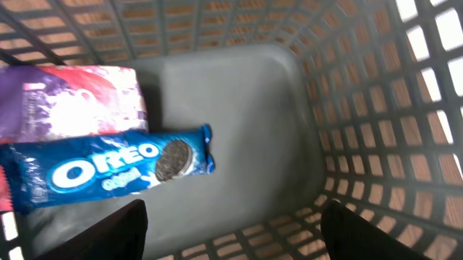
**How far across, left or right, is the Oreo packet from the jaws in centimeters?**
12.3 to the left

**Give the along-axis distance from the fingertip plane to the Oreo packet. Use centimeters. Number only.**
9.6

